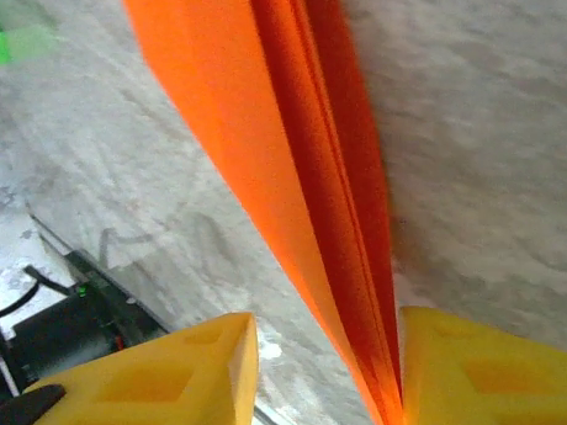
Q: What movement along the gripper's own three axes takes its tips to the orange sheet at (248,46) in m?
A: left 0.016 m, up 0.050 m, forward 0.026 m
